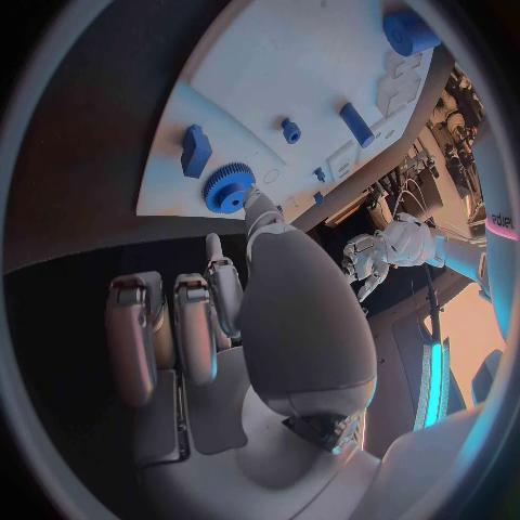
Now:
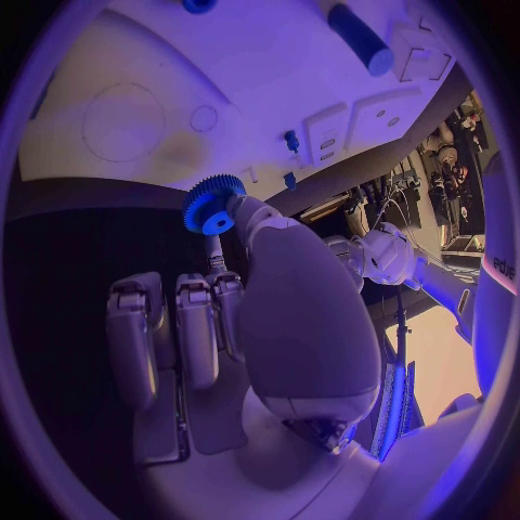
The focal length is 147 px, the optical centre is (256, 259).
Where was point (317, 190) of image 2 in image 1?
[340, 197]
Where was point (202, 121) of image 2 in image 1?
[270, 177]
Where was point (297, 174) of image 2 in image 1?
[323, 192]
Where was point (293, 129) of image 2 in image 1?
[320, 166]
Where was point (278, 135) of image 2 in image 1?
[311, 172]
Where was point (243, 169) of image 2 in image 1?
[287, 198]
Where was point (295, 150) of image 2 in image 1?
[322, 180]
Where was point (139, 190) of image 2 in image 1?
[218, 223]
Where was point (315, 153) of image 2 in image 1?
[335, 175]
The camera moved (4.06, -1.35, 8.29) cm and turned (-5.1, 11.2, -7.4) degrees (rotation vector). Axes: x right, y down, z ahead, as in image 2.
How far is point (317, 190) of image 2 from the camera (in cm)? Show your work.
Same point in image 1: (340, 197)
Lens distortion: too large to triangulate
Depth by eye ≈ 41.8 cm
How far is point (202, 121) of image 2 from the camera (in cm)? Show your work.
Same point in image 1: (270, 177)
Lens distortion: too large to triangulate
Depth by eye ≈ 9.5 cm
